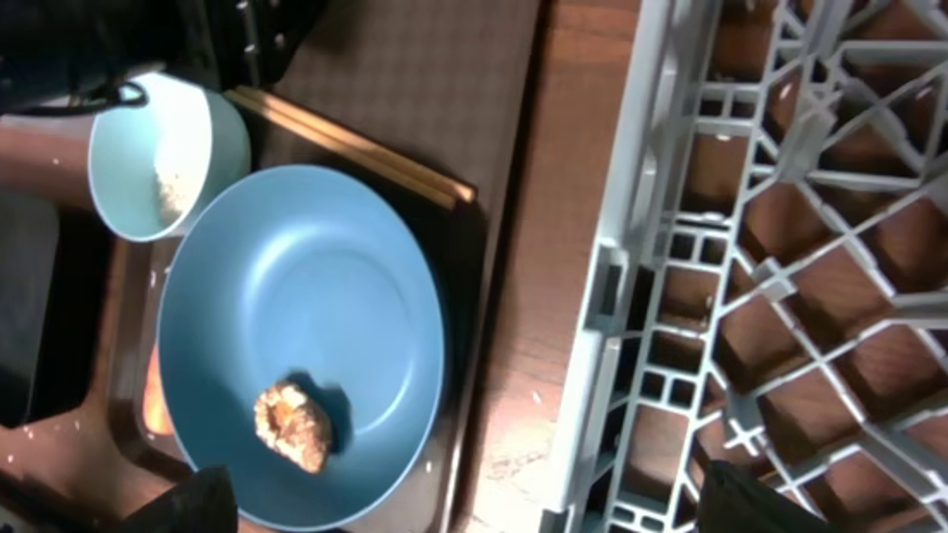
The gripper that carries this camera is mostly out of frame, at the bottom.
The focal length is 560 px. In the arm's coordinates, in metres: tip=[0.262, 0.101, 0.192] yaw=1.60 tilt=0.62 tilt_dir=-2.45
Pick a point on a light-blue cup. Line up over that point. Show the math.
Light-blue cup: pixel (124, 152)
Spot straight below the gripper: (609, 413)
Offset right in the picture ≈ -0.349 m
Offset up in the picture ≈ 0.159 m
Picture right, in the arm's axes = (cos(yaw), sin(yaw)) = (cos(1.60), sin(1.60)) = (-0.029, 1.000)
Picture up, in the arm's axes = (-sin(yaw), cos(yaw)) = (-1.000, -0.029)
Move = offset right · picture right + offset up · picture up = -0.349 · (-0.029, 1.000) + 0.159 · (-1.000, -0.029) = (-0.149, -0.354) m
New position = tip + move = (0.262, 0.101) + (-0.149, -0.354) = (0.113, -0.253) m
Length of the move = √((-0.149)² + (-0.354)²) = 0.384 m
Lined up to begin with (within 0.02 m)? 0.384 ≥ 0.02, so no
